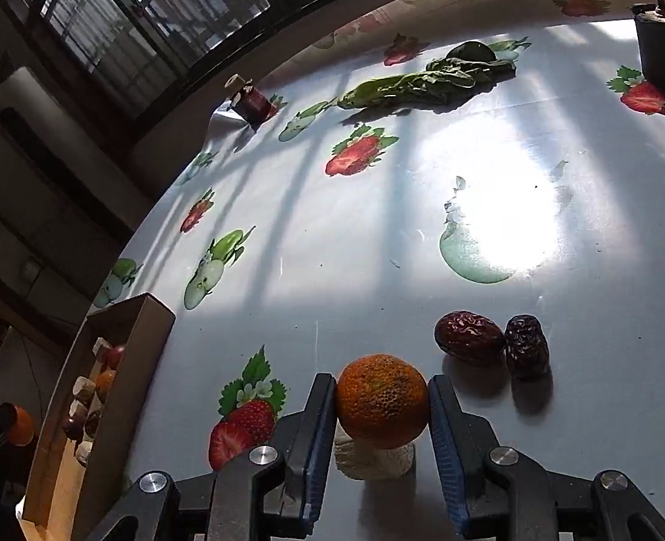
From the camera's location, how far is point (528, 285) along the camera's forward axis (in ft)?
0.514

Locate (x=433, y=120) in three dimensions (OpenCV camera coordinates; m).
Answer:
(0.085, -0.132, 0.297)

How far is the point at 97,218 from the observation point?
68.54 inches

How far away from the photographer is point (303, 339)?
219mm

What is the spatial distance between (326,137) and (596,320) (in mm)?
343

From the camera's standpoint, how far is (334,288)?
231 millimetres

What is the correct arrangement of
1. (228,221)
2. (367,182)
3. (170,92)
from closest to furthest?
(367,182) < (228,221) < (170,92)

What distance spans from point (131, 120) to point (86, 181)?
0.513m

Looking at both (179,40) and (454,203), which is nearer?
(454,203)

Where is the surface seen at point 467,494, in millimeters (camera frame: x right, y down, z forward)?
(27, 47, 63)

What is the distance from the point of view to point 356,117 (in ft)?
1.287

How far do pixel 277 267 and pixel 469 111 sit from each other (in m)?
0.204

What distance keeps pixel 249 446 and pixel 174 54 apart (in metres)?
1.819

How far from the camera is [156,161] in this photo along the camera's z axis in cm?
183.9

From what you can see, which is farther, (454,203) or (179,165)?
(179,165)

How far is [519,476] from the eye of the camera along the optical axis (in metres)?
0.063

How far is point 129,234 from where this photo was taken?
6.007ft

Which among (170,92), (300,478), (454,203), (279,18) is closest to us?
(300,478)

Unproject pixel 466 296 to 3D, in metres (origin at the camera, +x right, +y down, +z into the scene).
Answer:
(0.065, 0.012, 0.174)

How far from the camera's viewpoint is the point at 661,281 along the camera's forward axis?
0.115 m

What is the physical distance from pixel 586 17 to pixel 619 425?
46.2 centimetres

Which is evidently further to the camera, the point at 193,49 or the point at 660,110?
the point at 193,49

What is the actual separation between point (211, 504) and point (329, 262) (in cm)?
19.6
